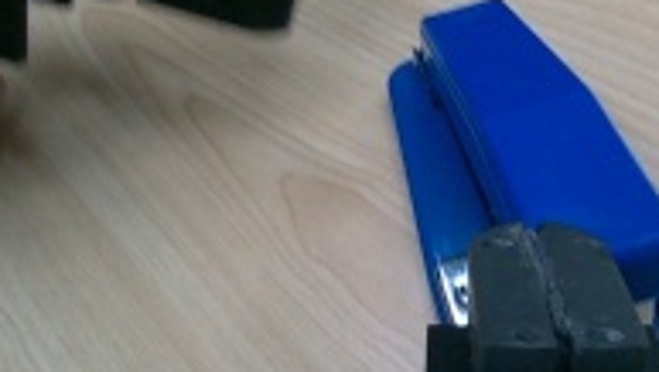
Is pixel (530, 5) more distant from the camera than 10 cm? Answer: yes
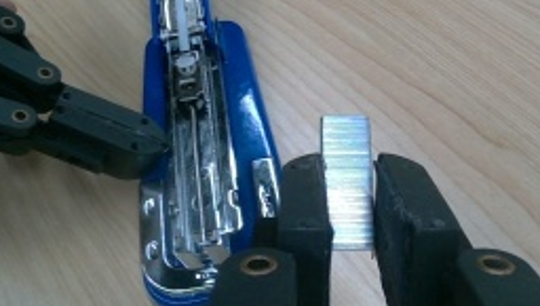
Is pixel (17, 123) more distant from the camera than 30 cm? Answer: no
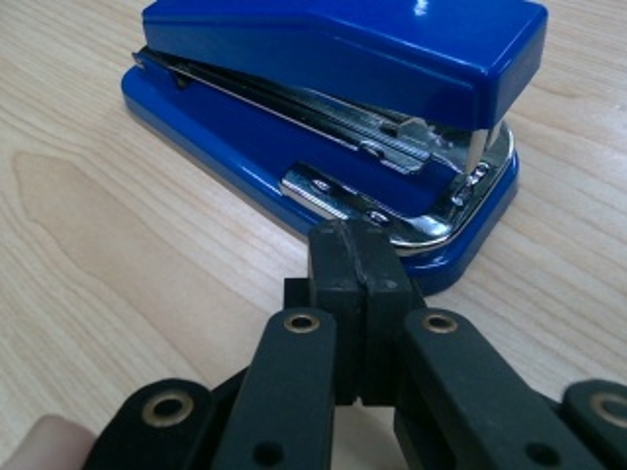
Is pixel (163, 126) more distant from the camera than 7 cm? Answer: yes
